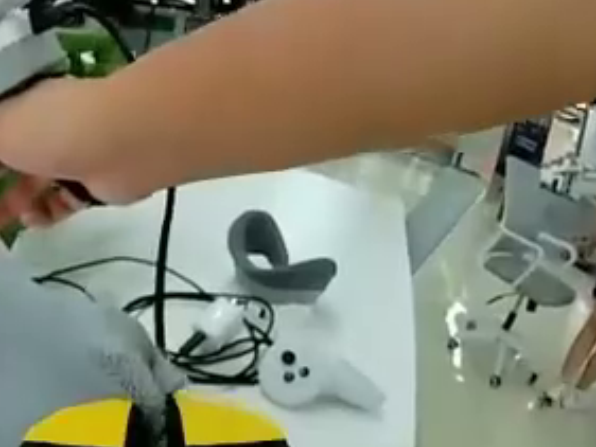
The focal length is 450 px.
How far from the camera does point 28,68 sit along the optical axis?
0.18 metres

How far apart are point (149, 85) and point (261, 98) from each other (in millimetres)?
45

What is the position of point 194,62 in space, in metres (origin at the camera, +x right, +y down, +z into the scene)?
(-0.035, -0.057, 0.148)

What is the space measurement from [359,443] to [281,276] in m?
0.24

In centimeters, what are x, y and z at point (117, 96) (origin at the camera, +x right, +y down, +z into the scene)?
(-6.9, -5.0, 15.9)

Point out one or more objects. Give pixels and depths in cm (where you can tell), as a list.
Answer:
- grey headset strap (276, 255)
- white controller (310, 373): 42.0 cm

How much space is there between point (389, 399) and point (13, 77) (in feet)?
1.54

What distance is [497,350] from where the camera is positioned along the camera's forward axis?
248.2 cm

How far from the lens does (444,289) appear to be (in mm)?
3204

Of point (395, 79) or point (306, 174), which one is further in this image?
point (306, 174)

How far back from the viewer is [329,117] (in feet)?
0.47

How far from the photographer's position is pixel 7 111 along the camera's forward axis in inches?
6.91

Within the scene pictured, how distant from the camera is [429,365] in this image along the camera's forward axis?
222.5 centimetres

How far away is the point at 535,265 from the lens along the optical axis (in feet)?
6.33

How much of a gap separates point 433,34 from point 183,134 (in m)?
0.09

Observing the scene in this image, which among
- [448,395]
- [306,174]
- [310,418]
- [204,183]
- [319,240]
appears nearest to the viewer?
[310,418]

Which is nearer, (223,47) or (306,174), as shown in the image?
(223,47)

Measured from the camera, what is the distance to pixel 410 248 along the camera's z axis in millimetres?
1066
